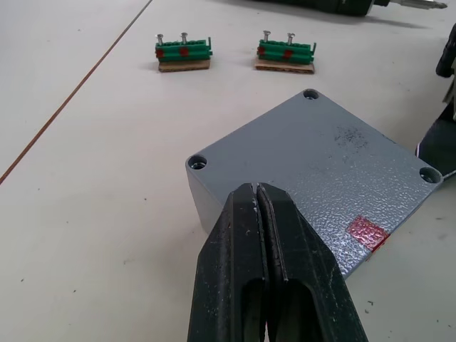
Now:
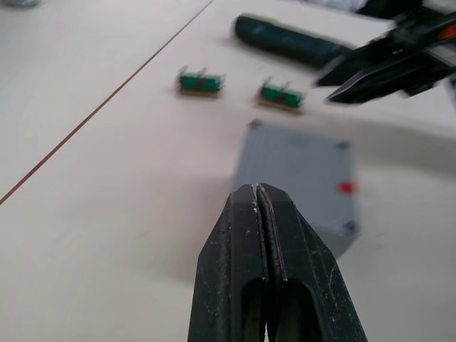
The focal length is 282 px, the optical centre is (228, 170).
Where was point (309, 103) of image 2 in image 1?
[321, 57]
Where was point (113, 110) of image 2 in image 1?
[84, 101]
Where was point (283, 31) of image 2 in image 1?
out of view
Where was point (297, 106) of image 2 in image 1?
[307, 63]
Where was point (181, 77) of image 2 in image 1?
[157, 49]
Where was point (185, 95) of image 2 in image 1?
[168, 69]
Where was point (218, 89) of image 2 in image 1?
[208, 56]
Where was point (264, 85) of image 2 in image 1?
[262, 43]
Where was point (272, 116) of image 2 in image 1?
[277, 80]
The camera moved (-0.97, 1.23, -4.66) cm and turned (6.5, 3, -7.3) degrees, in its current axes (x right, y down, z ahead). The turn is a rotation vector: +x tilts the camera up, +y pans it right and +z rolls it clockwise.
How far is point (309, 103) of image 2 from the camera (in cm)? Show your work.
Match in image 1: (321, 57)
Lens distortion: small
Corrected for the turn = (321, 57) rotated by (-6.5, -3, 7.3) degrees = (313, 105)
Parallax in x = 313 - 309 = 4 px, too small to triangulate
Depth by eye ≈ 32.0 cm
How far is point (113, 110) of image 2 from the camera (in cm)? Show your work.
Match in image 1: (84, 101)
Lens distortion: small
Corrected for the turn = (84, 101) rotated by (-6.5, -3, 7.3) degrees = (77, 114)
Parallax in x = 77 - 113 = -36 px
Pixels from centre = 77 - 228 = -151 px
Depth = (focal length × move right - pixels from centre × move ahead) / parallax = (282 × (-0.97) - (-151) × (-4.66)) / (-36) = (-273.54 - 703.66) / (-36) = -977.2 / (-36) = 27.1 cm
